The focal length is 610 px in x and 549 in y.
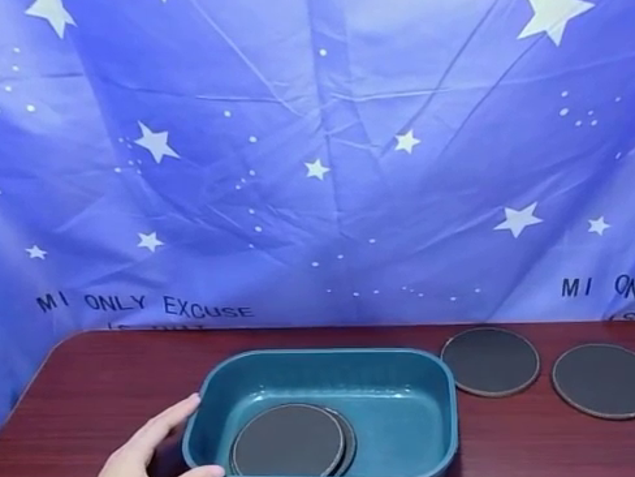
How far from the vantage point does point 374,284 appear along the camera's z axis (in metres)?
0.648

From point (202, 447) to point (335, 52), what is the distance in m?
0.427

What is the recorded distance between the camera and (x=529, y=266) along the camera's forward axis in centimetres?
63.5

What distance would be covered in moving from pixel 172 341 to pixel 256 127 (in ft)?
1.194

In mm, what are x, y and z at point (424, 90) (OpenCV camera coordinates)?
(83, -123, 476)

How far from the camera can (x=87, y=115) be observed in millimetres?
588

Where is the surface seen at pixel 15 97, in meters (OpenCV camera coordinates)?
(-0.259, -0.131, 0.570)

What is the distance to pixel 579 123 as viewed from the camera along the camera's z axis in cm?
49.8

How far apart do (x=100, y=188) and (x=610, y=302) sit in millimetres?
562

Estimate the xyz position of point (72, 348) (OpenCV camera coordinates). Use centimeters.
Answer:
(-30.9, 15.5, 78.0)

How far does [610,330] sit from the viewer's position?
0.650 metres

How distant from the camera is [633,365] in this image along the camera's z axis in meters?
0.595

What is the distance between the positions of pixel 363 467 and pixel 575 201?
348 millimetres

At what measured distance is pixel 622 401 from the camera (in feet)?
1.850

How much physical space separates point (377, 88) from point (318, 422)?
1.142ft

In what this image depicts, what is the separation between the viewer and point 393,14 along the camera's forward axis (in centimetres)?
44.8

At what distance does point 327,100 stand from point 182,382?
0.388 metres

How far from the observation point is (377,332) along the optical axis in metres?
0.722
